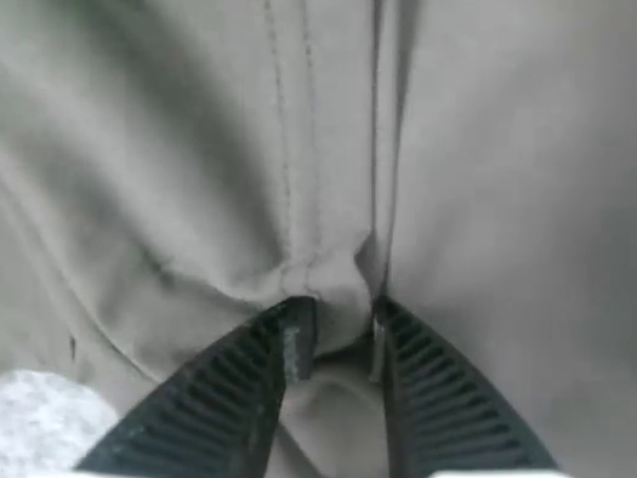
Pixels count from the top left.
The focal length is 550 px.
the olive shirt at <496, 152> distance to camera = 11.6 centimetres
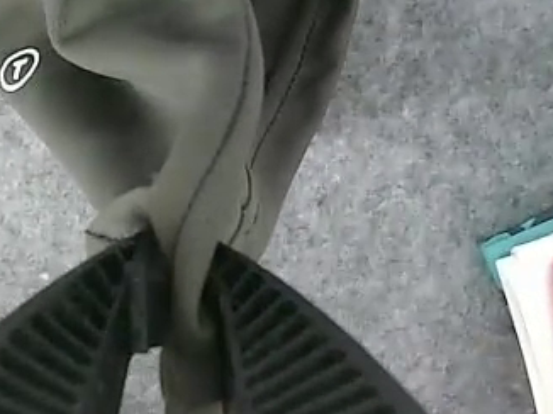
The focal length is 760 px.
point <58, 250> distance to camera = 23.3 centimetres
